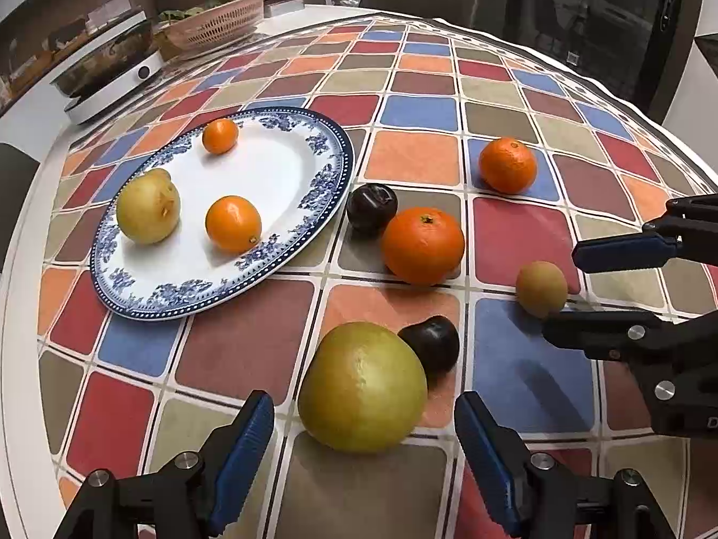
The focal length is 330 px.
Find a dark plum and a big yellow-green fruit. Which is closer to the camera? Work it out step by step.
Dark plum: at (429, 343), depth ≈ 13.0 cm
Big yellow-green fruit: at (362, 387), depth ≈ 9.9 cm
Depths: 9.9 < 13.0
Answer: big yellow-green fruit
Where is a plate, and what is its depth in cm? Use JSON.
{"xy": [314, 205], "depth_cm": 18.5}
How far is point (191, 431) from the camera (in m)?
0.14
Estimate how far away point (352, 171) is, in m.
0.19
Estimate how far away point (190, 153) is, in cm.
24.4
